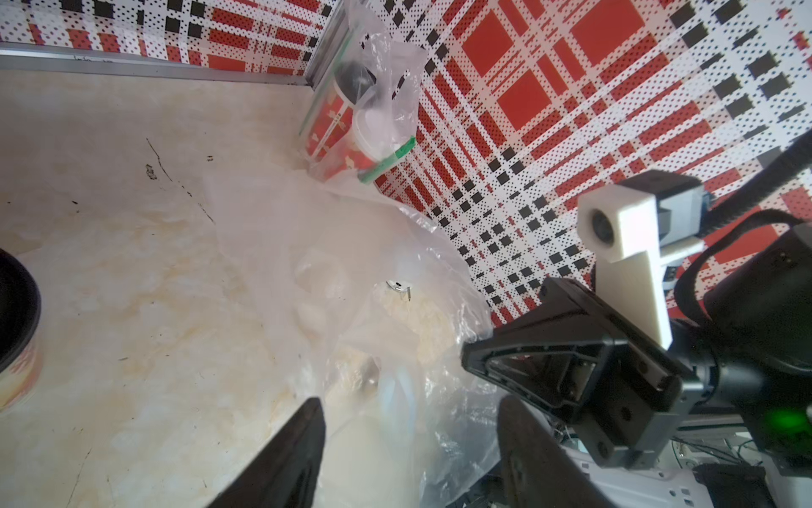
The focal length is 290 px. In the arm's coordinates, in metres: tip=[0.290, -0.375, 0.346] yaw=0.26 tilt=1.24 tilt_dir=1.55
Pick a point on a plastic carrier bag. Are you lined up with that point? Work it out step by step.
Plastic carrier bag: pixel (359, 128)
Spot straight below the gripper: (214, 468)
Gap right in the image ≈ 0.017 m
Gap up in the image ≈ 0.376 m
Image right, in the arm's axes = (cos(yaw), sin(yaw)) = (cos(0.26), sin(0.26)) = (0.966, 0.257)
Image up, in the arm's axes = (-sin(yaw), cos(yaw)) = (-0.257, 0.966)
Move = gap right × image right + gap up × image up = 0.017 × (0.966, 0.257) + 0.376 × (-0.257, 0.966) = (-0.080, 0.368) m
New position = tip + move = (0.290, -0.375) + (-0.080, 0.368) = (0.210, -0.007) m
Length of the move = √((-0.080)² + 0.368²) = 0.377 m
Lined up (within 0.02 m)? 0.377 ≥ 0.02, so no
